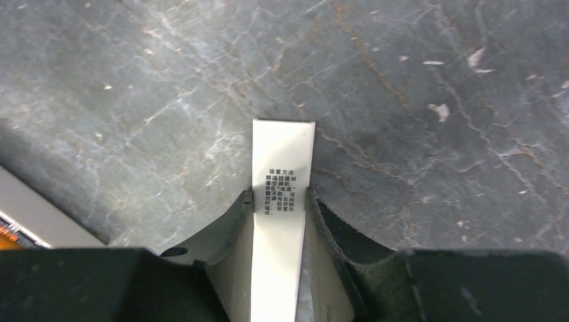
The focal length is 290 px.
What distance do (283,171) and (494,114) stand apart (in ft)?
0.332

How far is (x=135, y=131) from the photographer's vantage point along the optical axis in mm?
144

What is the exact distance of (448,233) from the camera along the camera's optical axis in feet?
0.520

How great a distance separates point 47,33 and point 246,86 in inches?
3.56

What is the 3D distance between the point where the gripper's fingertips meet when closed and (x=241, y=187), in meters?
0.021

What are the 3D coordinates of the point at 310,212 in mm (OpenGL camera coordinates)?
(11, -20, -117)

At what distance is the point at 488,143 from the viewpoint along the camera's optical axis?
138 mm

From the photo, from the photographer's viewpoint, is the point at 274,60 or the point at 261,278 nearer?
the point at 274,60

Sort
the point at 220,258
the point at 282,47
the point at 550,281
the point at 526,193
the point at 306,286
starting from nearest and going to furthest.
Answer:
the point at 550,281
the point at 220,258
the point at 282,47
the point at 526,193
the point at 306,286

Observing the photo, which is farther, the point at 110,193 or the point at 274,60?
the point at 110,193

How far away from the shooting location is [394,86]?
0.424 feet

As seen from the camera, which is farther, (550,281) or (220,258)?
(220,258)

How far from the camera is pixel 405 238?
0.529ft

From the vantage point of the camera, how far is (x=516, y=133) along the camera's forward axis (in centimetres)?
13.5

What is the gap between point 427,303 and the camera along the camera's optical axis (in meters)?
0.030

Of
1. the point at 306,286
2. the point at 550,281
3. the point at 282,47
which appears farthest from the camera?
the point at 306,286

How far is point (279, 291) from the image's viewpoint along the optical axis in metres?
0.180

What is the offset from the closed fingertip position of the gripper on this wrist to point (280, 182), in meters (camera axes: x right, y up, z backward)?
(0.000, 0.007, 0.004)

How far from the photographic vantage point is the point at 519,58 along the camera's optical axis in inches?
4.81

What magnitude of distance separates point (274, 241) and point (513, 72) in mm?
140

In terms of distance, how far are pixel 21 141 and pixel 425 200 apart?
0.696ft

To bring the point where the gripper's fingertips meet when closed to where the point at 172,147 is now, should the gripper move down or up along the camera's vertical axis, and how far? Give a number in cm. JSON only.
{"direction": "up", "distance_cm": 2.4}

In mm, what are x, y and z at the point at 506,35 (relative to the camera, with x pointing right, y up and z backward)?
(93, 52, -119)

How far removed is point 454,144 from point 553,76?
4.7 cm

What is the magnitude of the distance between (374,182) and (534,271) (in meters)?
0.118

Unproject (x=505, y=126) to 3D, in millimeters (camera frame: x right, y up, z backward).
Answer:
(104, 16, -134)

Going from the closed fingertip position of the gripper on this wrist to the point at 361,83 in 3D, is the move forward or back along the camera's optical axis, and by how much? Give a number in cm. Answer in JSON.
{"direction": "back", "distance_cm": 2.0}
